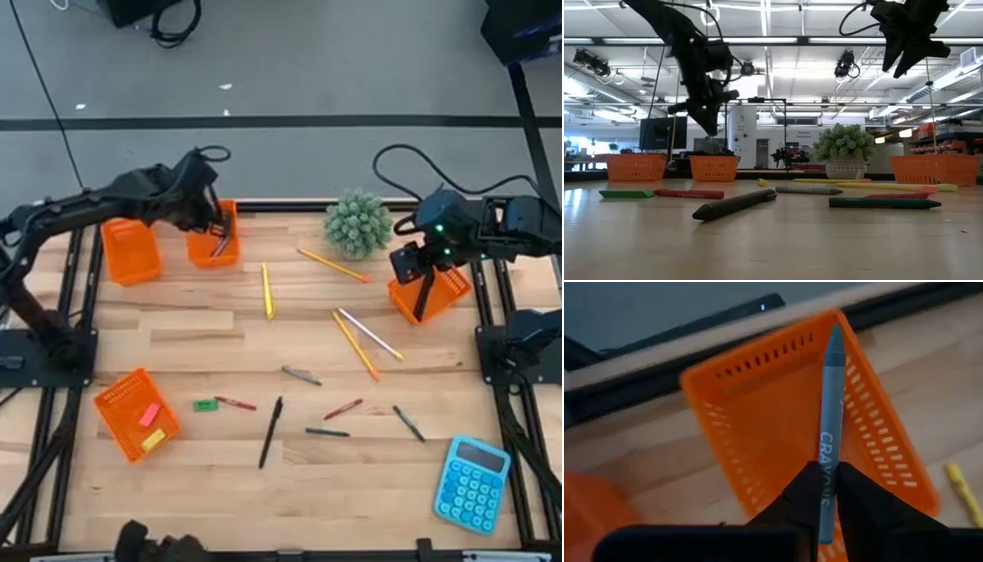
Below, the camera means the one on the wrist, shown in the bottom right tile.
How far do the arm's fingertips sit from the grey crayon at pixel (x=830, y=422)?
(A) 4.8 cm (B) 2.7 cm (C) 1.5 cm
B
